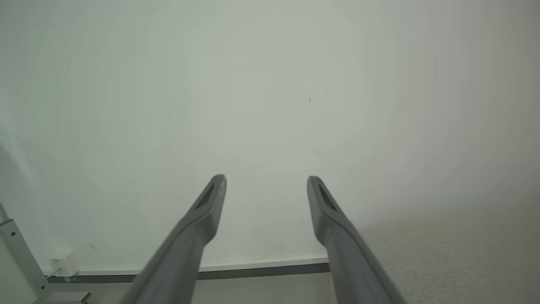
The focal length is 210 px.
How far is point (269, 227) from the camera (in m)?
0.706
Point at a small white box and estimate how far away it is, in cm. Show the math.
Pixel: (63, 264)
Opposite edges: (62, 248), (67, 276)
Size in pixels = √((67 - 62)² + (276 - 248)²) = 28 px
Actual size ≈ 11.2 cm
Depth = focal length · actual size / size in pixels = 210 · 11.2 / 28 = 84.0 cm
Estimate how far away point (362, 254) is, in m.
0.066
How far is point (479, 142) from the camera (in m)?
0.563
